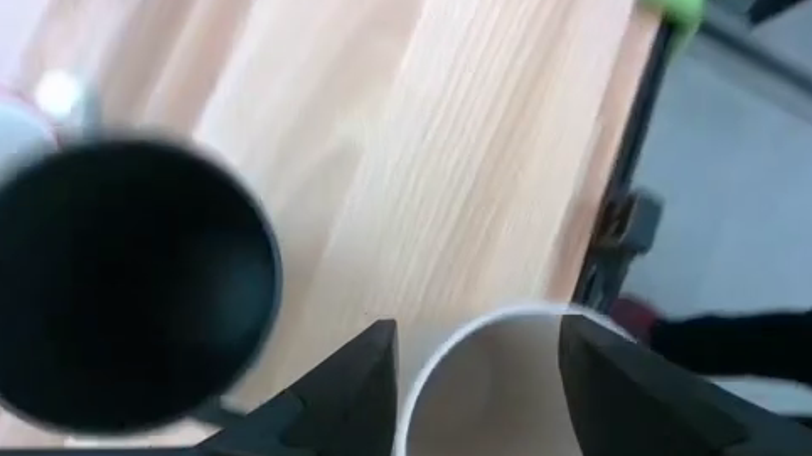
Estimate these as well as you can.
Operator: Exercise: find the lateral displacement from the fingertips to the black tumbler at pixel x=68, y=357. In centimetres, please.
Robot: 10.5 to the left
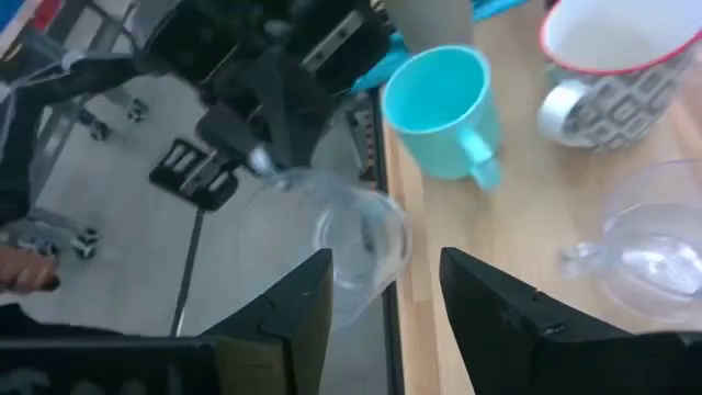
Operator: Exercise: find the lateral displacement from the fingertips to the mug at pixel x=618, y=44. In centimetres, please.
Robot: 16.5 to the right
